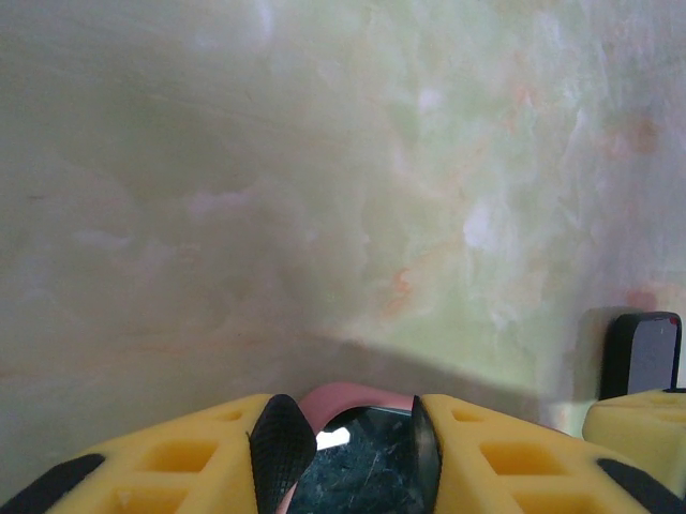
how much distance between gripper fingers and the case at <641, 352>
Use inches. Reply in plain English.
=> 7.5 inches, roughly.
To have my jaws aim straight at the phone at <359, 455>, which way in my camera view: up or down? Reply in plain English.
=> Should be down.
